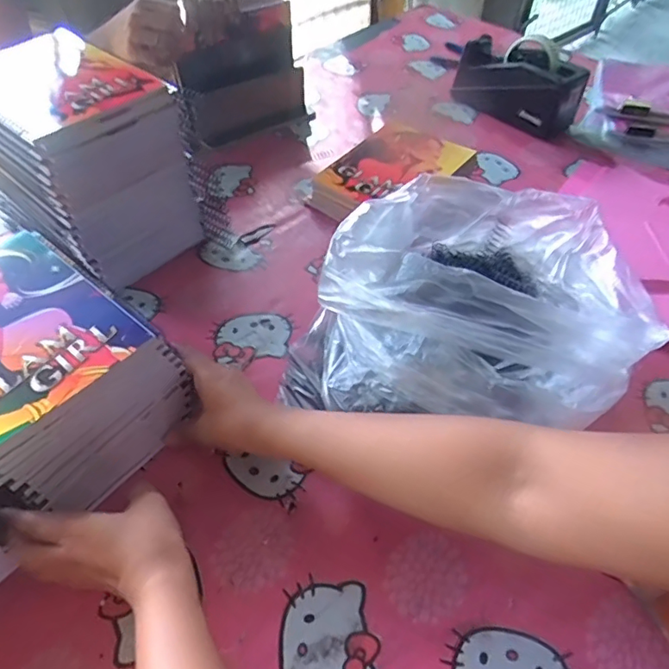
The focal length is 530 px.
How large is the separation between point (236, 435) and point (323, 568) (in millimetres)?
128

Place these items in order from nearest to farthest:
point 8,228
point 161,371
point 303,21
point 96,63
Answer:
point 161,371, point 96,63, point 8,228, point 303,21

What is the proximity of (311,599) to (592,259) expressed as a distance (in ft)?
1.250

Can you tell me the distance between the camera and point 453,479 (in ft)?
1.101

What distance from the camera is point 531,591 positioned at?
0.409 metres

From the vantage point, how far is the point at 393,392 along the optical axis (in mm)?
420

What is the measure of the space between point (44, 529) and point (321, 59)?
982 mm

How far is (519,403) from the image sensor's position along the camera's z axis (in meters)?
0.399

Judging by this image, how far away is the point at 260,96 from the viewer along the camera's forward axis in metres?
0.841

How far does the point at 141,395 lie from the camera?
450mm

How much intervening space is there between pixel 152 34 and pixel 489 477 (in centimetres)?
72.1

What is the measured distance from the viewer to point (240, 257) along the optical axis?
26.24 inches

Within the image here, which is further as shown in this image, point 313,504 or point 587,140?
point 587,140

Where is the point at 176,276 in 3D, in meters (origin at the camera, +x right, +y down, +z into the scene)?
(-0.192, -0.071, 0.643)

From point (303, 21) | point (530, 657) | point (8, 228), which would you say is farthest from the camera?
point (303, 21)

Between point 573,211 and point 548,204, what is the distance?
36mm

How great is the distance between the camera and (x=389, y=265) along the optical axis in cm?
40.3

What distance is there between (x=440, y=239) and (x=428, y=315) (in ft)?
0.733

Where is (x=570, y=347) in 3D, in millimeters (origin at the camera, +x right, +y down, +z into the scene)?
(174, 9, 391)

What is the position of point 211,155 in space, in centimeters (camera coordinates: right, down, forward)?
(-18.5, -27.0, 79.7)

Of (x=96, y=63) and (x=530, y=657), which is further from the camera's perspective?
(x=96, y=63)

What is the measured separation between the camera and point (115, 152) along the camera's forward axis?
1.769 ft

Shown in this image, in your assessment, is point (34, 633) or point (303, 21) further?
point (303, 21)
